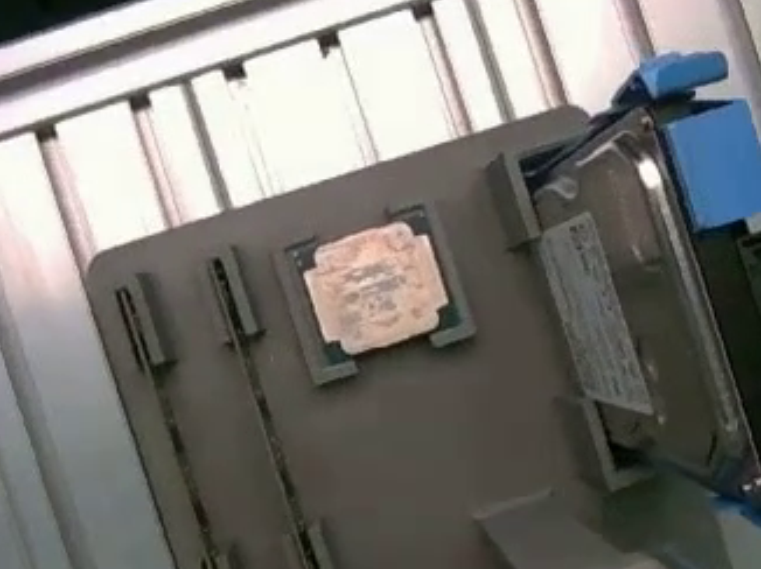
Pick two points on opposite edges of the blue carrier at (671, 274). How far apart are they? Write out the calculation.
True size ≈ 11.1 cm
Edges: (619, 91), (740, 512)
Size in the image = √((740 - 619)² + (512 - 91)²) = 438 px
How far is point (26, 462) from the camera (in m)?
0.366
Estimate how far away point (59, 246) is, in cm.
36.8
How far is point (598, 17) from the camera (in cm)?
36.8
